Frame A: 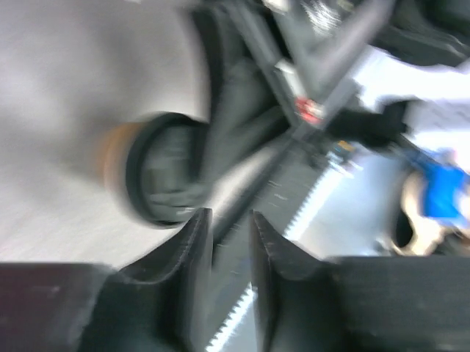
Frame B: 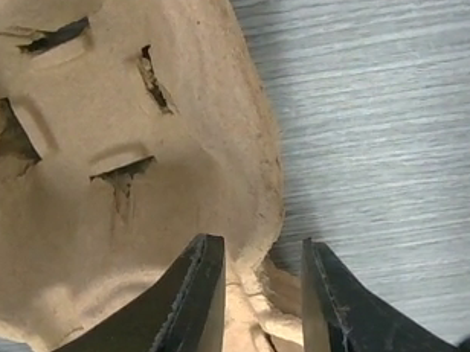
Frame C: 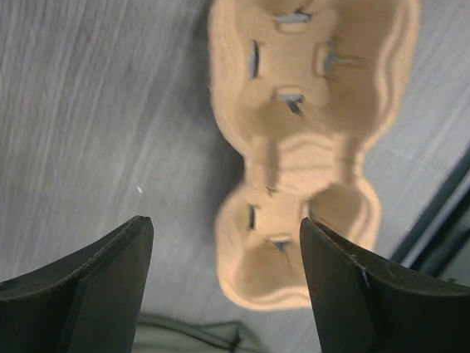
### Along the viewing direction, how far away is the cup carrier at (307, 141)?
Around 180 millimetres

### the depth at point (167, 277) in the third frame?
Around 251 millimetres

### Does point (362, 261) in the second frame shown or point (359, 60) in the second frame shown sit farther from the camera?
Point (362, 261) in the second frame shown

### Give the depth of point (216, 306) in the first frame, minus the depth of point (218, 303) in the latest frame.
142 millimetres

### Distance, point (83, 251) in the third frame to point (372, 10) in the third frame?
Around 177 millimetres

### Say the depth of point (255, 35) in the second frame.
Around 193 millimetres

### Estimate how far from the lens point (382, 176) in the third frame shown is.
Around 247 millimetres

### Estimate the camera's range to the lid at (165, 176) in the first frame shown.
Around 199 millimetres

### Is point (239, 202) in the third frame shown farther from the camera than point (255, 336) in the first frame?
No

